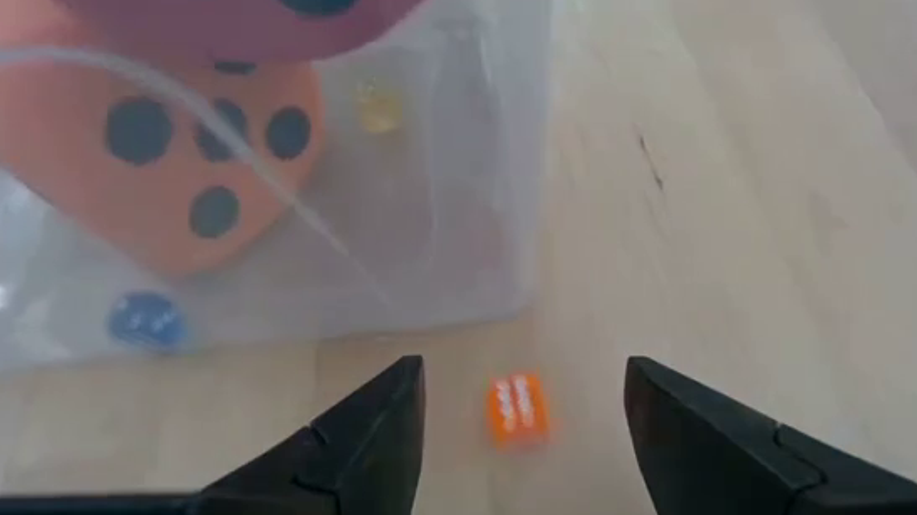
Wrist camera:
**Quick check: width of the tiny orange die at <517, 406>? I need it in millimetres. Number only.**
16

**Figure out whether the tiny orange die at <517, 406> or the tiny blue die at <145, 321> is nearer the camera.**
tiny orange die

